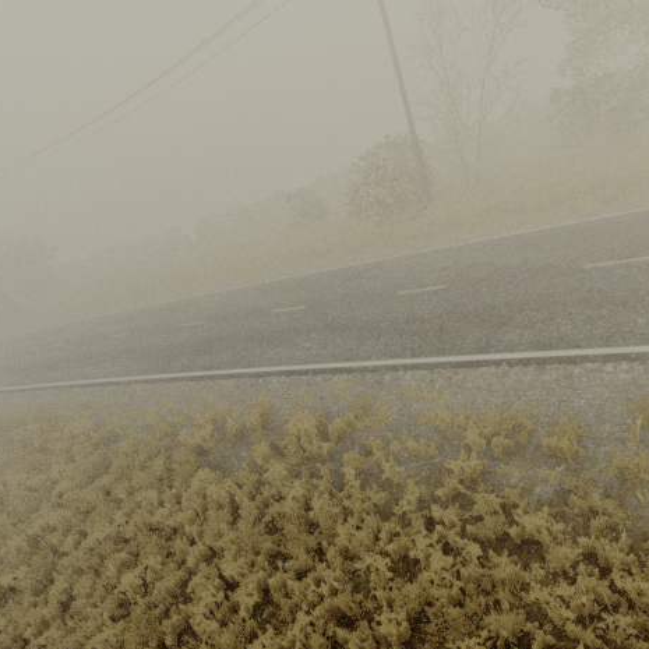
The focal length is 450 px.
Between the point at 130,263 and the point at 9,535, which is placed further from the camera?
the point at 130,263

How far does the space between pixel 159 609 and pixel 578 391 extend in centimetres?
856

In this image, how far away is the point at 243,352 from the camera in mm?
14876

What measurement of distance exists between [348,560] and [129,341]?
52.0ft

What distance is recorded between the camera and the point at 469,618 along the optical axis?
603cm

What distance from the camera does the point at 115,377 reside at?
16965 millimetres

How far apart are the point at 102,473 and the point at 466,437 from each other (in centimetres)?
960

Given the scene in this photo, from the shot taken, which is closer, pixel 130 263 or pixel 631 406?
pixel 631 406

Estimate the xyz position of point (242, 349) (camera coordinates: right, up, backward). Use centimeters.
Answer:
(-287, -83, -1508)

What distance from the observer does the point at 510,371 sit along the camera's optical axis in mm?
10041

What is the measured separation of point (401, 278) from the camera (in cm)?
1563

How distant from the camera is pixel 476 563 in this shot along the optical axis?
6592 mm

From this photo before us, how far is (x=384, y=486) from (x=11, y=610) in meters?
8.01

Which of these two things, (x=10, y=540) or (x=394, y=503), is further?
(x=10, y=540)

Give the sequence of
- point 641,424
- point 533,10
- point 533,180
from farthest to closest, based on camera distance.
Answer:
1. point 533,10
2. point 533,180
3. point 641,424

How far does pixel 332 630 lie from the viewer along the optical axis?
20.7ft

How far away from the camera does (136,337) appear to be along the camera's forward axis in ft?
65.8

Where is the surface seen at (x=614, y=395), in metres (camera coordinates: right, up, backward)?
(5.16, -1.26, -8.63)

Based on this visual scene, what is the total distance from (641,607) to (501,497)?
6.77ft

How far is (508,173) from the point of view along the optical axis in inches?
883

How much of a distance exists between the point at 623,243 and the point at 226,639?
42.8ft

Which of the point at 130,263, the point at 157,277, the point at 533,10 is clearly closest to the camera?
the point at 157,277
